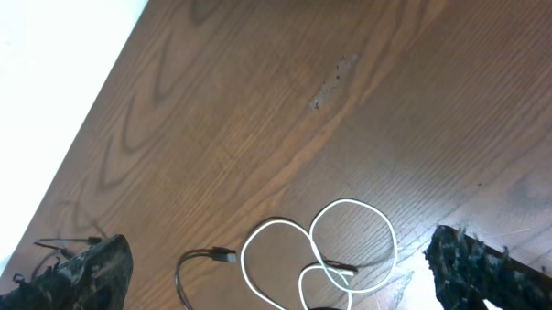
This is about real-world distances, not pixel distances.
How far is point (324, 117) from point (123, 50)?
347mm

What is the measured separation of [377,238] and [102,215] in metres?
0.46

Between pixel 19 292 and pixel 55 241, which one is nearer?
pixel 19 292

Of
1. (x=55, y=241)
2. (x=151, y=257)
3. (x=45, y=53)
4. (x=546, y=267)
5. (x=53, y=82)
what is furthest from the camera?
(x=55, y=241)

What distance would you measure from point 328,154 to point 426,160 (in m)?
0.11

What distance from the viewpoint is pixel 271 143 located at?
0.41m

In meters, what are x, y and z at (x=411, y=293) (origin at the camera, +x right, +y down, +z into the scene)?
(0.166, 0.170, 0.364)

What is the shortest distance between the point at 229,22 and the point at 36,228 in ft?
1.85

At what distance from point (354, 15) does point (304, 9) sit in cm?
6.4

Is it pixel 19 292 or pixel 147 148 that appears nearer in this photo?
pixel 19 292

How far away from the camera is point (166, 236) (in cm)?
48.0

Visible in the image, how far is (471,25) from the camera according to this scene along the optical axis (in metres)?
0.32

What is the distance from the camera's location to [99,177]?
519 millimetres

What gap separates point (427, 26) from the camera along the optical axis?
335 mm

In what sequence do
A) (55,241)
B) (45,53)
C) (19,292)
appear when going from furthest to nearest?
(55,241) > (45,53) > (19,292)

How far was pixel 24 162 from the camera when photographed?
48.4cm

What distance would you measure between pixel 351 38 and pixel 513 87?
0.588ft

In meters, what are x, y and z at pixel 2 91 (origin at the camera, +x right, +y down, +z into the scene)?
(-0.358, -0.083, 0.380)

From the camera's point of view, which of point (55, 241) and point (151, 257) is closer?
point (151, 257)

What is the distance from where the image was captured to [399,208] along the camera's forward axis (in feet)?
1.18

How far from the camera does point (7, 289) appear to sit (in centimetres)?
63.7

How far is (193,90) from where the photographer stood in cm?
44.1

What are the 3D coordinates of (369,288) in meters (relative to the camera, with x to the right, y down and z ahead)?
(0.120, 0.172, 0.381)
